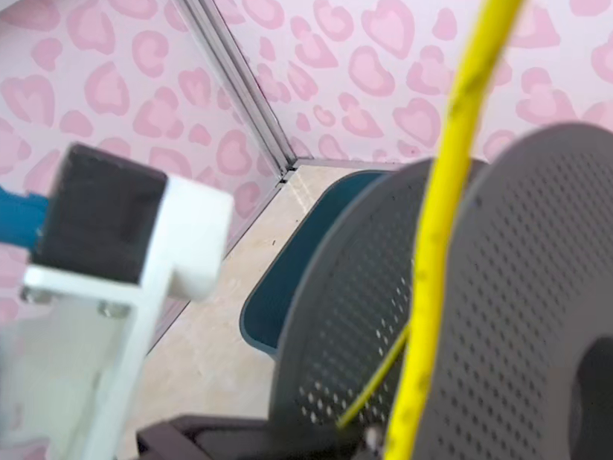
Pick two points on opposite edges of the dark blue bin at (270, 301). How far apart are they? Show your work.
Physical size ≈ 23.0 cm
Edge pixels: (250, 345), (354, 173)
Size in pixels = √((354 − 250)² + (345 − 173)²) = 201 px
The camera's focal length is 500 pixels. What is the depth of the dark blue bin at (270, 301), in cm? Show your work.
Distance = focal length × physical size ÷ size in pixels = 500 × 23.0 ÷ 201 = 57.2 cm
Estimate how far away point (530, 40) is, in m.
0.534
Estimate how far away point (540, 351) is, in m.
0.149
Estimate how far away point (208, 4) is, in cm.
73.0
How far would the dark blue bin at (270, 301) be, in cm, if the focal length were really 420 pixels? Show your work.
Distance = focal length × physical size ÷ size in pixels = 420 × 23.0 ÷ 201 = 48.1 cm
